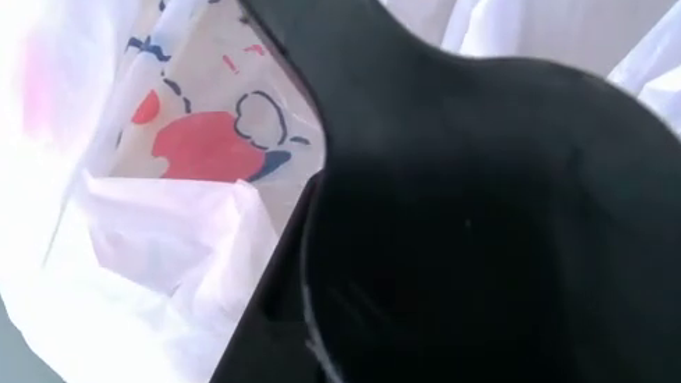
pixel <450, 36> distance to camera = 0.221 metres
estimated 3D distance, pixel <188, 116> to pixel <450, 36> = 0.127 metres
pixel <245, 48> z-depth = 0.207 metres
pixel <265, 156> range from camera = 0.202 metres
